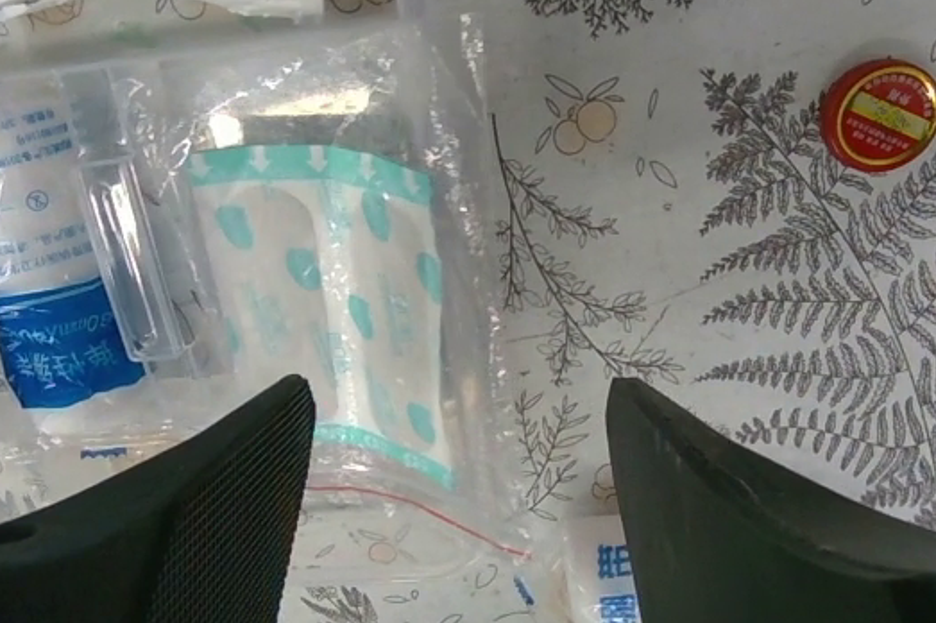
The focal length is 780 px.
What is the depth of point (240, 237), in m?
0.206
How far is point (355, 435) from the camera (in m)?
0.226
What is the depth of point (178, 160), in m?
0.199
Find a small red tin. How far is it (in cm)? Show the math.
Location: (881, 108)
Edges: (842, 75), (919, 152)
Size in pixels = √((919 - 842)² + (152 - 75)²) = 109 px
True size ≈ 2.6 cm
Distance = focal length · true size / size in pixels = 780 · 2.6 / 109 = 18.6 cm
